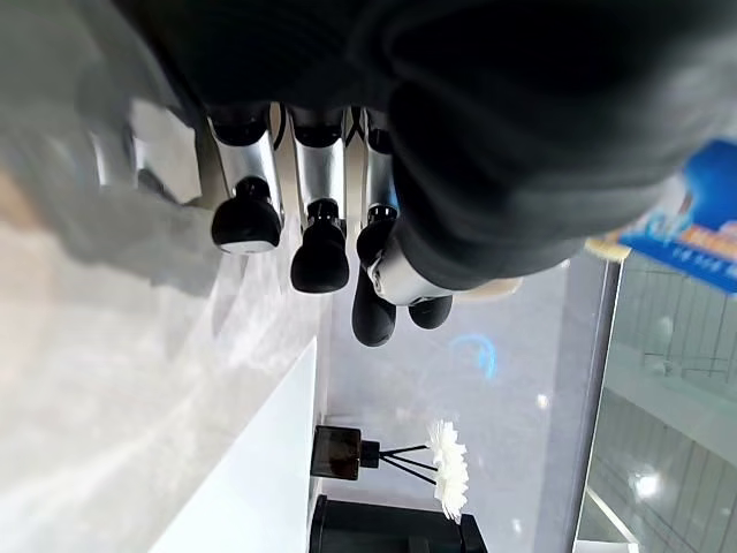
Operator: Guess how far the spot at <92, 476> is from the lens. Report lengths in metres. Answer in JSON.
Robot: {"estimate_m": 0.071}
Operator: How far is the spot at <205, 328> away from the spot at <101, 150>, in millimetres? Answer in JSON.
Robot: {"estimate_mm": 59}
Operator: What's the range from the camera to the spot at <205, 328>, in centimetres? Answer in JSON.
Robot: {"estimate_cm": 11.1}
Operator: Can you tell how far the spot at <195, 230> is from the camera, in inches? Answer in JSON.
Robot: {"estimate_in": 3.9}
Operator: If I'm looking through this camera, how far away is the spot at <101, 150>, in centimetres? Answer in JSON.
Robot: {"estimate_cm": 6.4}
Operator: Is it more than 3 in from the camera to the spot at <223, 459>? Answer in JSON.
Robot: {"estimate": true}
